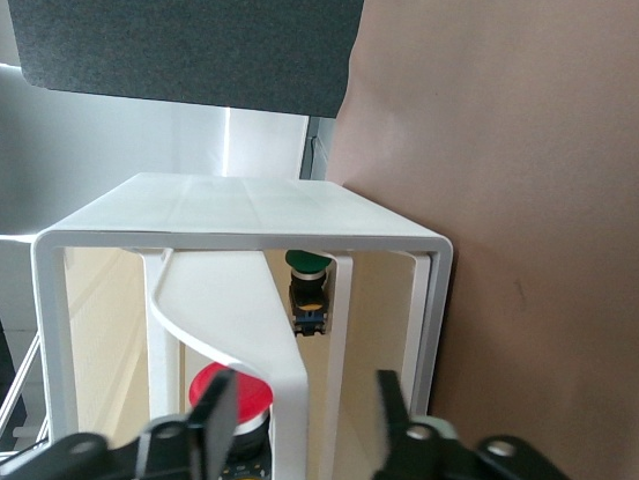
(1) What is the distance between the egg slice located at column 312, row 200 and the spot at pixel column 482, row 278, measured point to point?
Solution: I don't see the egg slice anywhere in the frame.
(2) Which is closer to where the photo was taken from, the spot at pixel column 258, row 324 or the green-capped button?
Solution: The spot at pixel column 258, row 324.
